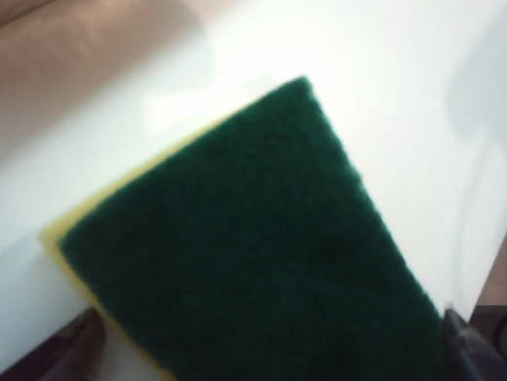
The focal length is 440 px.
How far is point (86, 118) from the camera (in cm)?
10.9
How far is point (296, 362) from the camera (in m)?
0.12
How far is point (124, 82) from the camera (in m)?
0.12
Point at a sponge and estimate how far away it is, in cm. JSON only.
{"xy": [243, 259], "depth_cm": 12.1}
